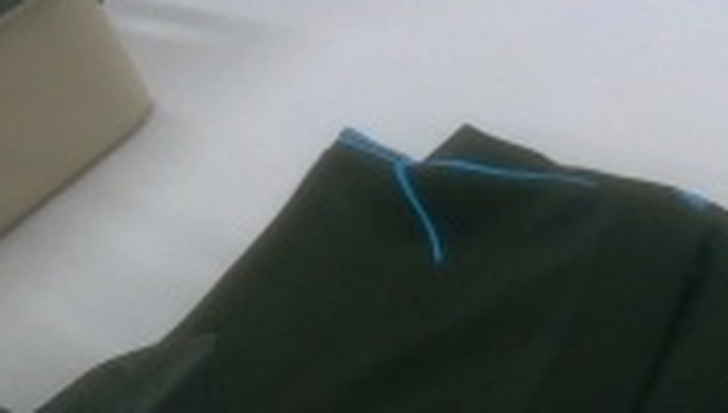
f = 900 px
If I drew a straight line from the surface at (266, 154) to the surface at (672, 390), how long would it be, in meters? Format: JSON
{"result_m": 0.239}
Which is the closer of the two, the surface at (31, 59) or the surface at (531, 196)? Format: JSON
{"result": "surface at (531, 196)"}
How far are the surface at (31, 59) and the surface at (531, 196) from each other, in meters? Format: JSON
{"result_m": 0.247}
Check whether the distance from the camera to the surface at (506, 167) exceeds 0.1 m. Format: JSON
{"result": true}
